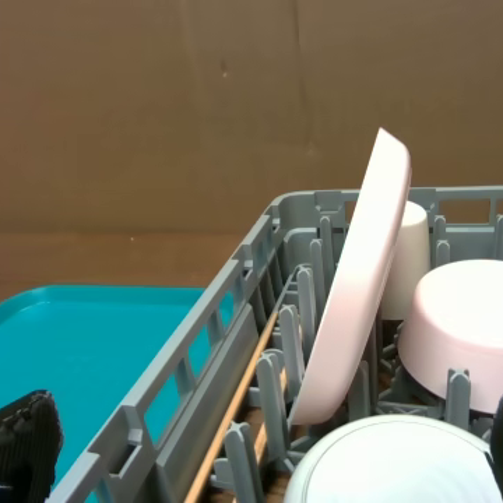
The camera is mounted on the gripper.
Should the hand be moved left or right to match up with the pale pink plate @ column 359, row 278?
A. left
B. right

B

Estimate the distance between the camera and the pale pink plate @ column 359, row 278.
A. 11.5 centimetres
B. 21.1 centimetres

B

